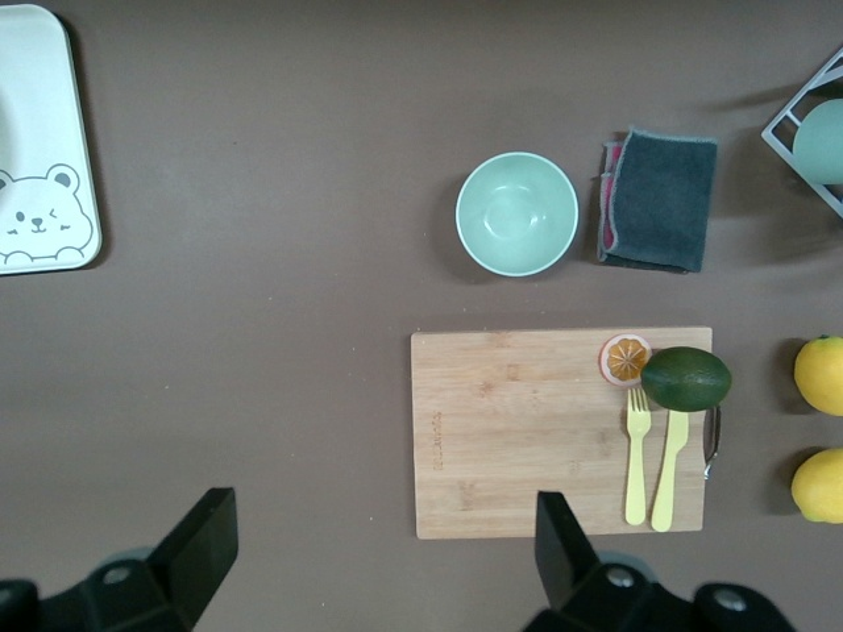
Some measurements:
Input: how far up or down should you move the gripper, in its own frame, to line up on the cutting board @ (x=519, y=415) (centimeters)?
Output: down: 9.3 cm
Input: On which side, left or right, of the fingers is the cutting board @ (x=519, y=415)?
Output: right
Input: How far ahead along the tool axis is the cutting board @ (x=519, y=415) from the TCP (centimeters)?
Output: roughly 38.9 cm
